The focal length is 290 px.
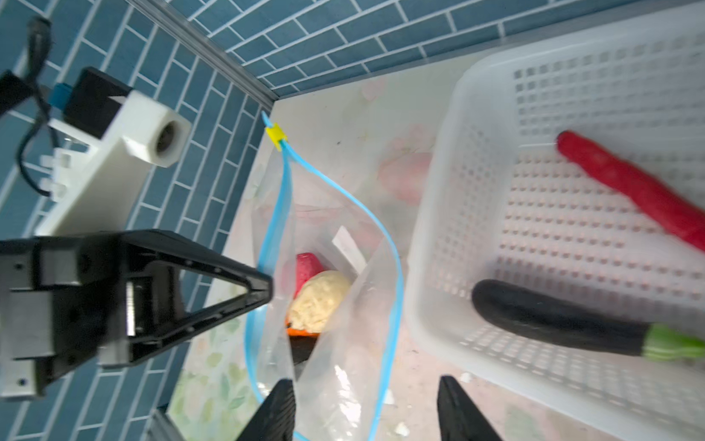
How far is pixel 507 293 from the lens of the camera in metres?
0.266

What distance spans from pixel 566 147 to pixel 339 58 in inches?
17.22

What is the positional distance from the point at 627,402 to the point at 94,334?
30.1 centimetres

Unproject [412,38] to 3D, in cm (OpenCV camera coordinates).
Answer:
(10.0, -28.0, 47.9)

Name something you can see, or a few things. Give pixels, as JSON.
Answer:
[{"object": "zip-top bag", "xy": [334, 402]}]

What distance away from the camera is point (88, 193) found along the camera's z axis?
14.5 cm

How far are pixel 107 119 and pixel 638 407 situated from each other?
1.103ft

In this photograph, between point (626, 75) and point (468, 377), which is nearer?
point (626, 75)

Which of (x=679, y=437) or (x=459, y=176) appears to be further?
(x=459, y=176)

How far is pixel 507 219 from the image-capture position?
0.323 m

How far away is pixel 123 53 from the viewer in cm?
55.4

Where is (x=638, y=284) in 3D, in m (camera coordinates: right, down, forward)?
(0.249, 0.052, 0.242)

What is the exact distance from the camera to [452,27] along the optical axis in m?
0.438

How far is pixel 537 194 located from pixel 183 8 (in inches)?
27.32

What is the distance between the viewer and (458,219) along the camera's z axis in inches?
11.35

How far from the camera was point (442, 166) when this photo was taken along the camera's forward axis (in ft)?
0.903

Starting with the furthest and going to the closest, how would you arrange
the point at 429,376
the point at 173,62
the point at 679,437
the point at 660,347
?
the point at 173,62 → the point at 429,376 → the point at 660,347 → the point at 679,437

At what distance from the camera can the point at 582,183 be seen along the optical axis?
0.288 meters
